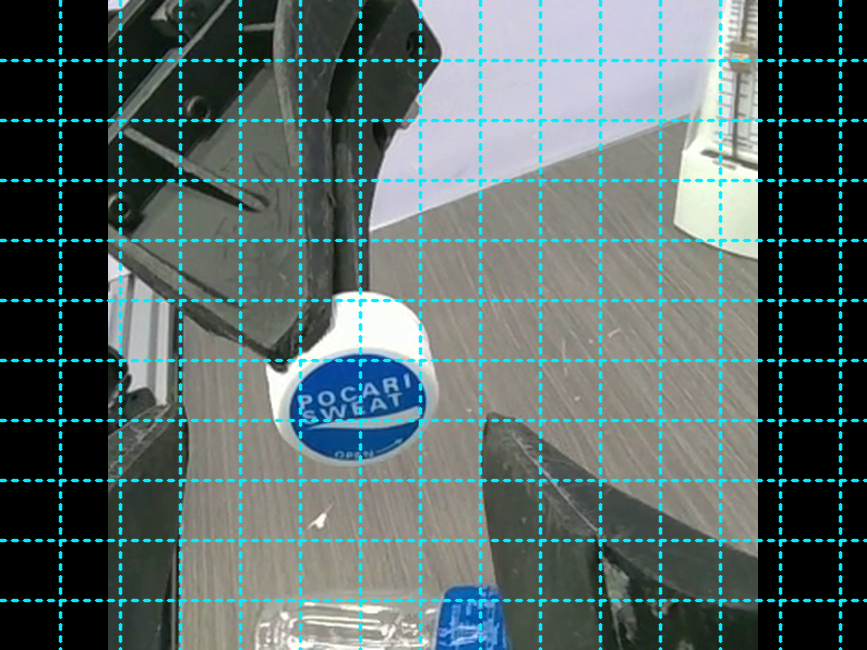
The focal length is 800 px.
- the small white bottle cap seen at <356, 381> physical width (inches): 1.3
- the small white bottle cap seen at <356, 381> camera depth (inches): 5.4
